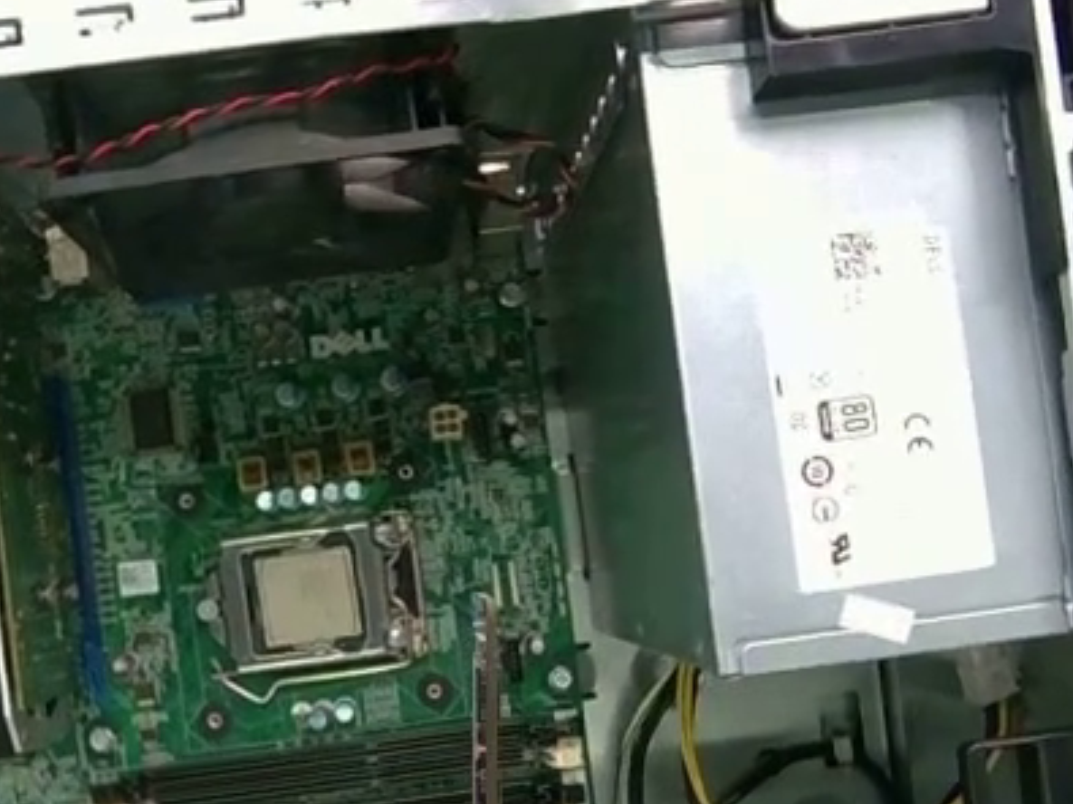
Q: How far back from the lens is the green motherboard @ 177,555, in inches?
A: roughly 14.4in
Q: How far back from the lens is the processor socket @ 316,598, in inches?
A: roughly 14.2in
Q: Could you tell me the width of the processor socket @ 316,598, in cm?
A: roughly 4.4cm
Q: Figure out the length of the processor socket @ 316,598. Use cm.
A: roughly 6.5cm
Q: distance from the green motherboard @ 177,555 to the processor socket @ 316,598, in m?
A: roughly 0.050m
